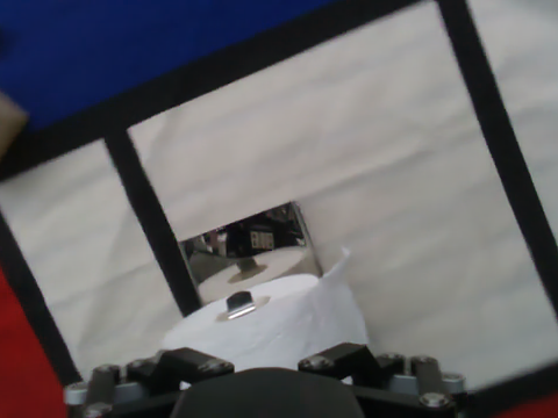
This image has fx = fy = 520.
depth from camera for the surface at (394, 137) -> 39.1 centimetres.
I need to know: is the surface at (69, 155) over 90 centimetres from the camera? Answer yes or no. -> No.
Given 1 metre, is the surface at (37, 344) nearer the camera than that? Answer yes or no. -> Yes.
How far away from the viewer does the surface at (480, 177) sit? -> 39.2 centimetres.
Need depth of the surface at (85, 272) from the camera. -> 41.5 centimetres.
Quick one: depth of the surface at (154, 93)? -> 39.5 centimetres.
